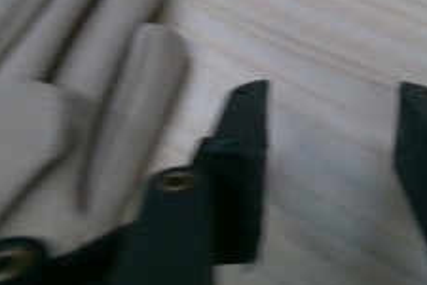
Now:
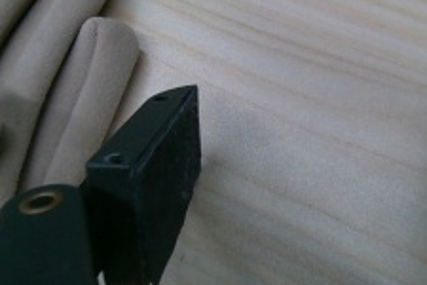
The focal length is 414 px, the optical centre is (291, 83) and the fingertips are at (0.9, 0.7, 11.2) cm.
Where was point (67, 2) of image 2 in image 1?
[123, 10]
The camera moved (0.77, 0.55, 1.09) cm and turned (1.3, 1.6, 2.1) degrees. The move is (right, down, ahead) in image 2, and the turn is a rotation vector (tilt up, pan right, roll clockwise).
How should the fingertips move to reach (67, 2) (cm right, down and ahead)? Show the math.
Same point in image 1: (123, 10)
Lens distortion: small
Without the rotation = (123, 10) rotated by (-1.3, -1.6, -2.1) degrees = (108, 25)
Shift in x = 108 - 67 = 41 px
Pixels from centre = 108 - 291 = -183 px
Depth = (focal length * move right - pixels from centre * move ahead) / shift = (414 * 0.77 - (-183) * 1.09) / 41 = (318.78 - (-199.47)) / 41 = 518.25 / 41 = 12.6 cm
Right of the camera = (x - centre x) * depth / focal length = (67 - 291) * 12.6 / 414 = -6.8 cm
Down from the camera = (y - centre y) * depth / focal length = (2 - 83) * 12.6 / 414 = -2.5 cm
From the fingertips = (right, down, depth) - fingertips = (-6.8, -2.5, 12.6) - (0.9, 0.7, 11.2) = (-7.7, -3.2, 1.4) cm
If I closed now, would that point be between the fingertips? no
